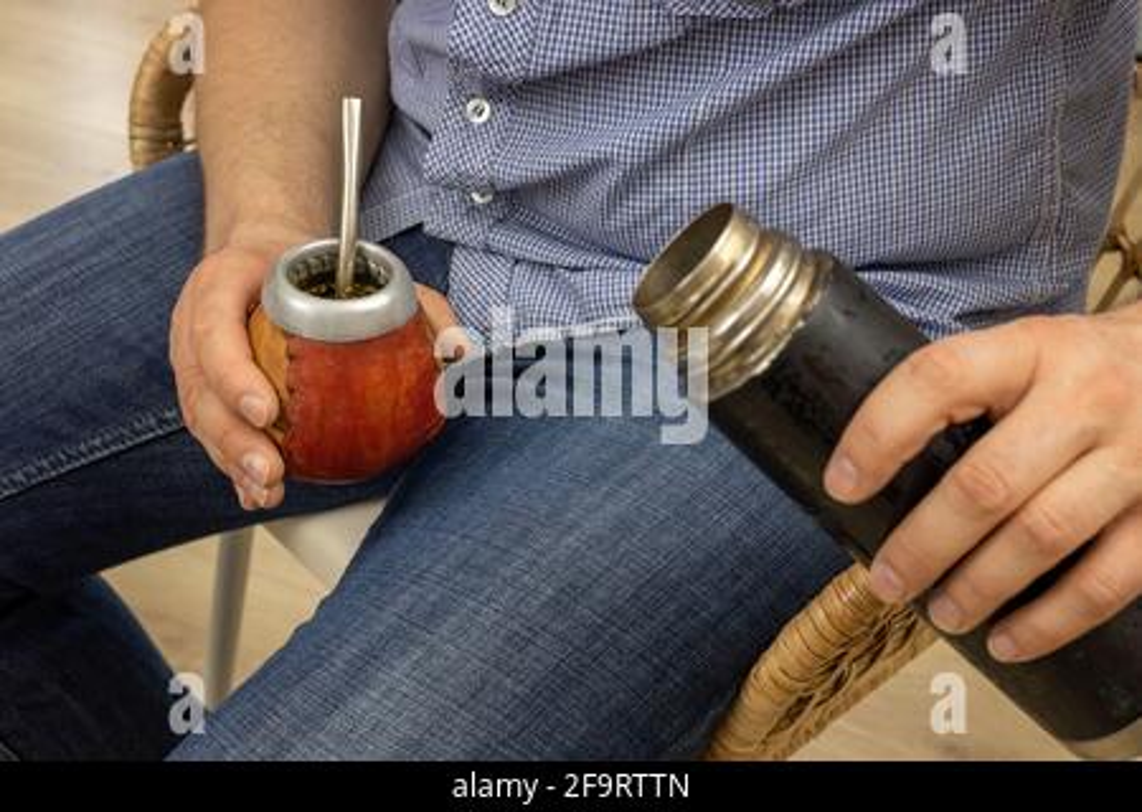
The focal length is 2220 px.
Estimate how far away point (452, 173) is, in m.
1.176
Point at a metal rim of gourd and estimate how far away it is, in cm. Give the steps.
Pixel: (338, 310)
Edges: (262, 293), (414, 295)
Span in the image = sqrt((414 - 262)**2 + (295 - 293)**2) = 152 px
True span ~ 6.6 cm
Depth = focal length * true span / span in the image = 2220 * 6.6 / 152 = 96.4 cm
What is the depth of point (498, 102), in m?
1.161
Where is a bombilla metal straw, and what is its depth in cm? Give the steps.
Pixel: (348, 194)
Edges: (346, 298), (351, 97)
Span in the image = sqrt((351 - 346)**2 + (298 - 97)**2) = 201 px
True span ~ 8.8 cm
Depth = focal length * true span / span in the image = 2220 * 8.8 / 201 = 97.2 cm
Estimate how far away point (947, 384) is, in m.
0.863
